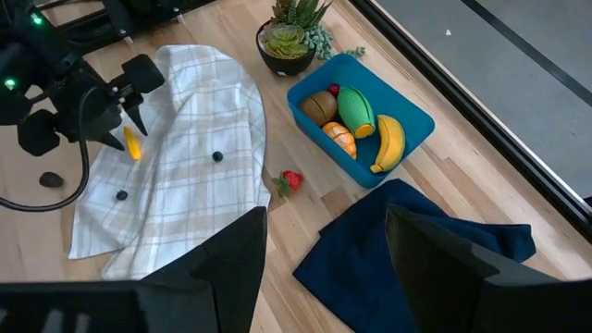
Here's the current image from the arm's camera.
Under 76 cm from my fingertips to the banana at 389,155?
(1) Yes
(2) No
(1)
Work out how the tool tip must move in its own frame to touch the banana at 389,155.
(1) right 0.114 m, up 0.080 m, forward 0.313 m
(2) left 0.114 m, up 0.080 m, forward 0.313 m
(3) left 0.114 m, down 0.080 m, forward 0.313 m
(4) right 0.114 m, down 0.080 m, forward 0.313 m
(4)
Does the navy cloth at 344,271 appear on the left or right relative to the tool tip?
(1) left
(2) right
(2)
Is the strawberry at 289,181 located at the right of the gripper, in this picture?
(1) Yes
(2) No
(2)
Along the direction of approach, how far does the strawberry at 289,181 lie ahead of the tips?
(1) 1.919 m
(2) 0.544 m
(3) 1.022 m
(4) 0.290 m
(4)
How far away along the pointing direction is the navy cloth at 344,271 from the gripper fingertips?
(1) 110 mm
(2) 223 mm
(2)
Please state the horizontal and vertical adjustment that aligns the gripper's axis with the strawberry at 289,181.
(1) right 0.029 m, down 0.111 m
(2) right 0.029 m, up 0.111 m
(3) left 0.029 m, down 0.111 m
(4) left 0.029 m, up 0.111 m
(3)
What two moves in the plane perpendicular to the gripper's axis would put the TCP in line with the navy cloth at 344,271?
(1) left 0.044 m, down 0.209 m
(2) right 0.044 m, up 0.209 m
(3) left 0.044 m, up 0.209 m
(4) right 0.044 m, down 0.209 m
(4)
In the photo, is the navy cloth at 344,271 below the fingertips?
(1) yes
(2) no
(1)
